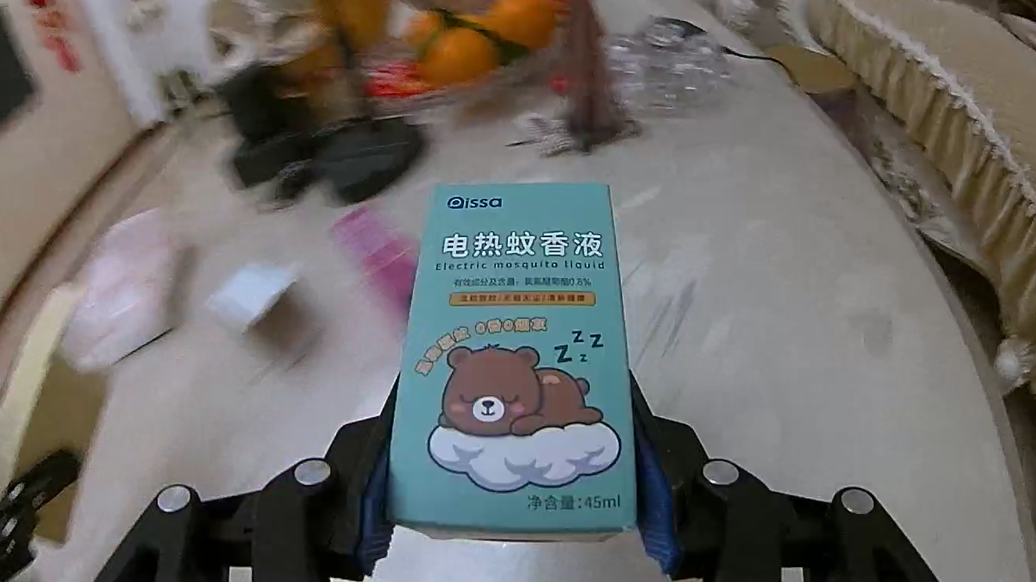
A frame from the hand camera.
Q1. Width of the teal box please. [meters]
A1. 0.047

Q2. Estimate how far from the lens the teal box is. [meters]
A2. 0.088

